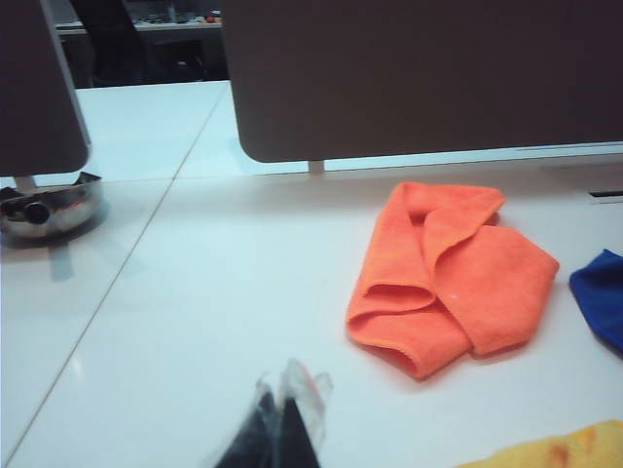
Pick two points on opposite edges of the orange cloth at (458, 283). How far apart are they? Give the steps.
True size ≈ 14.9 cm
Endpoints: (367, 251), (541, 313)
Size in the image = √((541 - 367)² + (313 - 251)²) = 185 px
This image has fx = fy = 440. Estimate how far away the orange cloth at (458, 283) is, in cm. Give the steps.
Distance = focal length × true size / size in the image = 440 × 14.9 / 185 = 35.4 cm
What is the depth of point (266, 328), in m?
0.345
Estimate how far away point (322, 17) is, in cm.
51.3
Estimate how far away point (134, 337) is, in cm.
34.2
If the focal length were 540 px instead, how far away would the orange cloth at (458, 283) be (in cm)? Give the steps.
Distance = focal length × true size / size in the image = 540 × 14.9 / 185 = 43.5 cm
